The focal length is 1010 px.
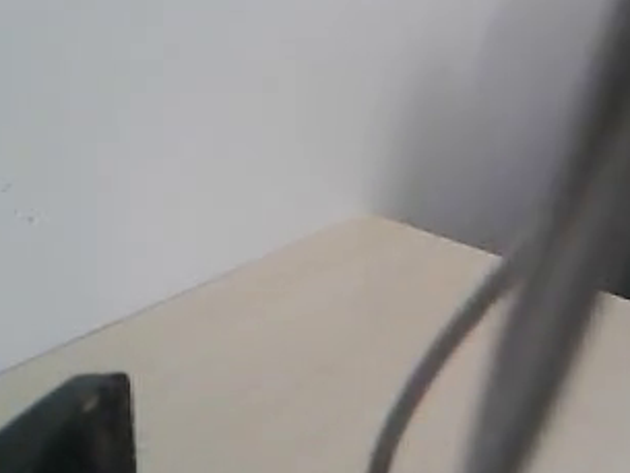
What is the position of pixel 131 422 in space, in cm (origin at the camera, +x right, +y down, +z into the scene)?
(-2.1, 2.1, 12.1)

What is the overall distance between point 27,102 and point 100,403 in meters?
0.42

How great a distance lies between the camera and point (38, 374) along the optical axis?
0.55 meters

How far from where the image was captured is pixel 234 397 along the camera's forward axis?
0.54 meters

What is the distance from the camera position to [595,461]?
51.2 centimetres

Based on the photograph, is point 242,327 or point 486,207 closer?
point 242,327

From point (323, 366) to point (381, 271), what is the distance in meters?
0.15

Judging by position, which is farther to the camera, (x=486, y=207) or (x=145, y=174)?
(x=486, y=207)

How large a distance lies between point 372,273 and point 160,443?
0.25 meters

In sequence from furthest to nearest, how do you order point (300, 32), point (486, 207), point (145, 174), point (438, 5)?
1. point (486, 207)
2. point (438, 5)
3. point (300, 32)
4. point (145, 174)

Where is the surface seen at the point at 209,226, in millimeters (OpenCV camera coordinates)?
(-66, -7, 650)

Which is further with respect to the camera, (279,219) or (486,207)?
(486,207)

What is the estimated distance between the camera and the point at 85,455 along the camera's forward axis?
10.5 centimetres

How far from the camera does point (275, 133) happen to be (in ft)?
2.22

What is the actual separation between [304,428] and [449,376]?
10.3 centimetres

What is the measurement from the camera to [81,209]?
0.56 metres

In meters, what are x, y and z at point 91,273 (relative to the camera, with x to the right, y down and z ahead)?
(-0.122, 0.020, 0.580)

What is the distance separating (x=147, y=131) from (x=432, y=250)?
0.876 feet

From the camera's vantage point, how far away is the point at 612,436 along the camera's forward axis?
0.54 meters

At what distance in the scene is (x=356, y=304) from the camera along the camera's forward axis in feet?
2.17

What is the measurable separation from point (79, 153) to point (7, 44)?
7.7 centimetres

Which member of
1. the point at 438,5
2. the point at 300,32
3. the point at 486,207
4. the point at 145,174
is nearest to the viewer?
the point at 145,174

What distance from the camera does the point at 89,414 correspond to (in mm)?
107
